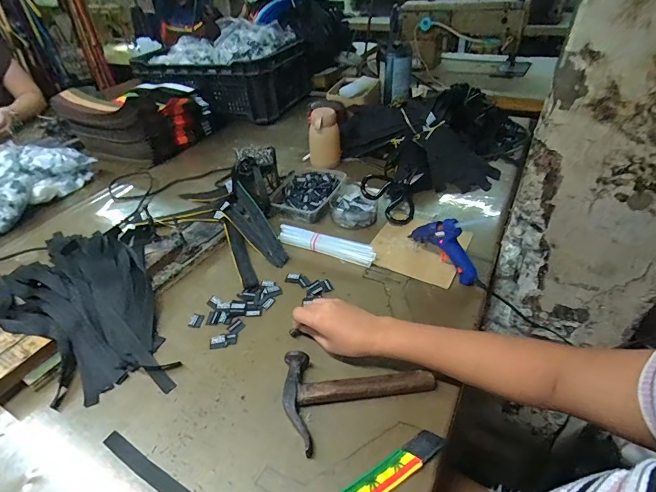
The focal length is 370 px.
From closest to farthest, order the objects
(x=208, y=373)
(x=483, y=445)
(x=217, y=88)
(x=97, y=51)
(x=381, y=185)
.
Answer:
(x=208, y=373) < (x=381, y=185) < (x=483, y=445) < (x=217, y=88) < (x=97, y=51)

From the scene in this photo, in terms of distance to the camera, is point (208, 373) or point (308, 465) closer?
point (308, 465)

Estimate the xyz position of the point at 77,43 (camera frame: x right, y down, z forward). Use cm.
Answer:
(-140.4, -113.4, 207.5)

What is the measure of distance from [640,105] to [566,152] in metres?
0.080

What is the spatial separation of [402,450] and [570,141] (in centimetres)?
40.8

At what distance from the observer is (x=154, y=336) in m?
0.541

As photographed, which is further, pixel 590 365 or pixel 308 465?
pixel 308 465

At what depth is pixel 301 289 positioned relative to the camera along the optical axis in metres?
0.611

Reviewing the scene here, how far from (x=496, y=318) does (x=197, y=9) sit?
2294mm

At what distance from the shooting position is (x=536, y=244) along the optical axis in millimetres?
556

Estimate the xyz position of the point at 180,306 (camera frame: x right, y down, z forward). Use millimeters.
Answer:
(-236, 96, 593)

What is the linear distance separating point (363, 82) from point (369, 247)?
0.722 m

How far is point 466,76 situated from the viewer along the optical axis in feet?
4.725

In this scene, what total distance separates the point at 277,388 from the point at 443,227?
0.346 metres

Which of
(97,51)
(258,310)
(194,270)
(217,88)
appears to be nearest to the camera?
(258,310)

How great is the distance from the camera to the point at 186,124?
1077 millimetres

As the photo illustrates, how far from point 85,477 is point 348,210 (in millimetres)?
559

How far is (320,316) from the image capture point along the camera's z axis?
0.472 meters

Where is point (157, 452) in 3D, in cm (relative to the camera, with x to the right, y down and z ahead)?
(-19.4, 23.5, 42.2)

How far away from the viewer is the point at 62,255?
600 millimetres

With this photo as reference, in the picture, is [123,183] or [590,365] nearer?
[590,365]

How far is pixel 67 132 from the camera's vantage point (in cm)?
117.5

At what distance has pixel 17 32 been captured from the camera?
177.3 cm
